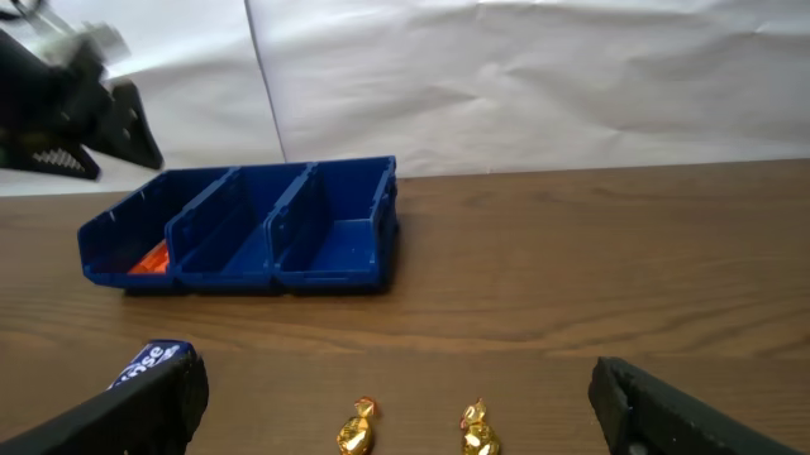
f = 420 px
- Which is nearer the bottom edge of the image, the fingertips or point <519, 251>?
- The fingertips are nearer the bottom of the image than point <519, 251>.
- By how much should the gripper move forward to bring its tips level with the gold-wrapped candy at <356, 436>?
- I'd say 9.2cm.
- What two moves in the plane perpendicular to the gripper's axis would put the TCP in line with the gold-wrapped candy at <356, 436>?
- The gripper should go 3.1cm to the left and 16.0cm down.
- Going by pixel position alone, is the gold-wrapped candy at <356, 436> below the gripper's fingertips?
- Yes.
